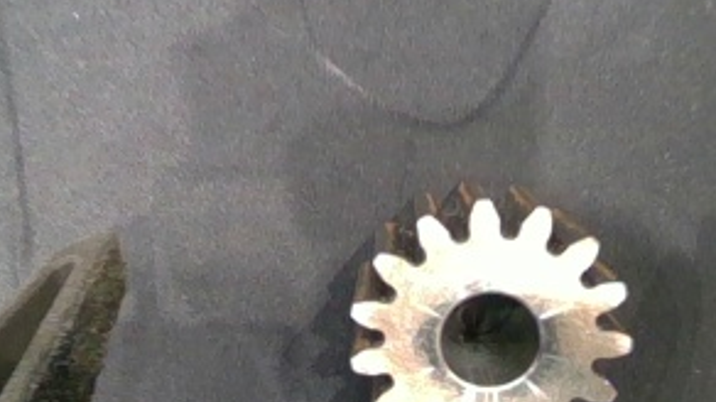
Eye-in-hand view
Let me check the distance from the spot at <378, 15> to the spot at <695, 47>. (in cm) No need to be exact.
Answer:
5
Estimate the distance that separates the spot at <148, 388> and the spot at <584, 381>. (in cm) No need to be exact.
Answer:
8
Find the depth of the spot at <538, 268>. (in cm) No need to be exact.
Answer:
11
am i right that the spot at <636, 180> is further from camera than the spot at <64, 263>
Return a boolean.
Answer:
true
Does the spot at <584, 381> or the spot at <148, 388> sit farther from the camera?
Answer:
spot at <148, 388>
Is the spot at <695, 47> less than 10cm out from the lens? Return a boolean.
Answer:
false
Depth estimate for the spot at <378, 15>, please. (in cm) No need to be exact.
Answer:
14
